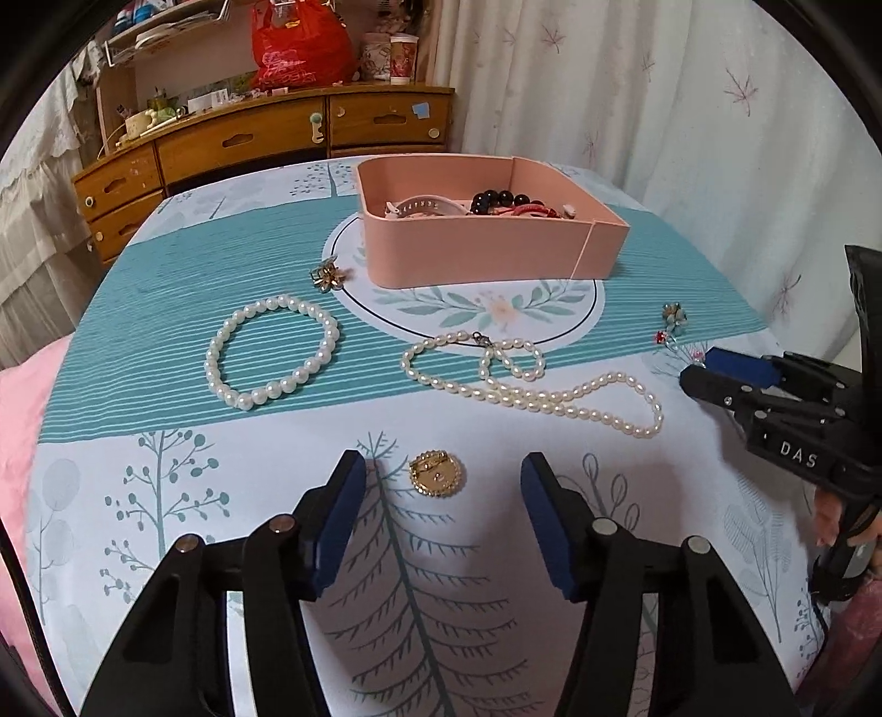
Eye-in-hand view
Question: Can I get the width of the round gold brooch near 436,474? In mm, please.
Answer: 21 millimetres.

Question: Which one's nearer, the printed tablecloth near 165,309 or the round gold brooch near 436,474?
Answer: The round gold brooch.

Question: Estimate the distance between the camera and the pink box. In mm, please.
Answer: 189 millimetres.

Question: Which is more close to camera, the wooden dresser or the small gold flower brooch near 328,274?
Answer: The small gold flower brooch.

